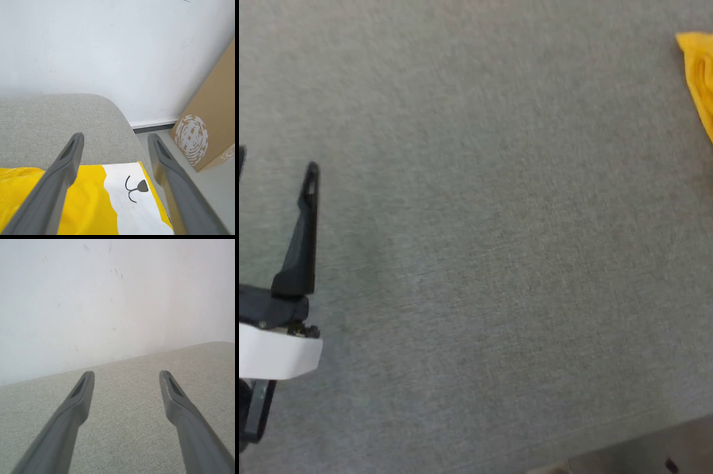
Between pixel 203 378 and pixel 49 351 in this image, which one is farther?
pixel 49 351

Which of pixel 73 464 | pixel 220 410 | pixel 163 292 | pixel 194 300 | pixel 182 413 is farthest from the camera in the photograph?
pixel 194 300

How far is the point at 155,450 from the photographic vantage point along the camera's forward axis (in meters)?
0.185

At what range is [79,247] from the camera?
389mm

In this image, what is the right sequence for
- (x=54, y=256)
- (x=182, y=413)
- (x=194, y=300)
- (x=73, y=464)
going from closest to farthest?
1. (x=182, y=413)
2. (x=73, y=464)
3. (x=54, y=256)
4. (x=194, y=300)

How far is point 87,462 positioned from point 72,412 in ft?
0.448

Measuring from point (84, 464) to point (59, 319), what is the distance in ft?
1.202

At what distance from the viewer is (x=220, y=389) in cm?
28.0

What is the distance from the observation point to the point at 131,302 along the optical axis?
1.653 ft

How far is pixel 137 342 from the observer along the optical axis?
57.9 centimetres

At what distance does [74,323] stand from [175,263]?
37.6cm

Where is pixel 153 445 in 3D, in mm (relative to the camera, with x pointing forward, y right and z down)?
(191, 43, 106)

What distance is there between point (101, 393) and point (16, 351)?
29.1cm

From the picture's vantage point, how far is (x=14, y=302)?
1.286 feet

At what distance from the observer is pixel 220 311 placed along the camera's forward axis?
2.247 ft

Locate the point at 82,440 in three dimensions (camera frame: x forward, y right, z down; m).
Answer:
(0.201, -0.042, 0.102)

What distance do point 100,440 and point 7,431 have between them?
0.123 metres

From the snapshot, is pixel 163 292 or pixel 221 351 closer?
pixel 221 351

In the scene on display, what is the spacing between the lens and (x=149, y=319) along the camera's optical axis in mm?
558

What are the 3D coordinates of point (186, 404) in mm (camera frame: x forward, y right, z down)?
(76, 34, 23)

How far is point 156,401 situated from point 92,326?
314mm

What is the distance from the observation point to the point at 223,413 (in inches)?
9.08

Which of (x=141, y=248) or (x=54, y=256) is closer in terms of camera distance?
(x=54, y=256)
